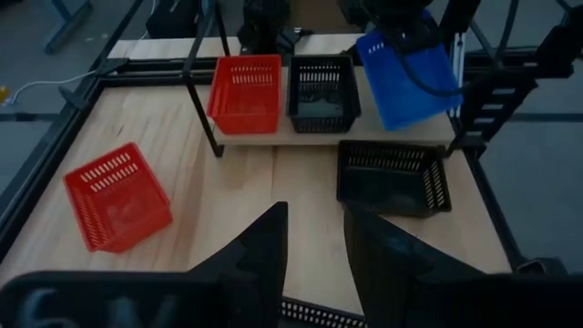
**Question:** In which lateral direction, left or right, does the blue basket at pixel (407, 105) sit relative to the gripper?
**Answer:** right

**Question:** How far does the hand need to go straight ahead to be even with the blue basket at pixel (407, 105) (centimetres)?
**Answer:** 35 cm

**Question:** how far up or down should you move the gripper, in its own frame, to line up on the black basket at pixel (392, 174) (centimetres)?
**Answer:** 12 cm down

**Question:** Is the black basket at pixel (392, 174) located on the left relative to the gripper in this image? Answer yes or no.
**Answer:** no

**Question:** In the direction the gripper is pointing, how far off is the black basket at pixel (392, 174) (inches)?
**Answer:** 14 in

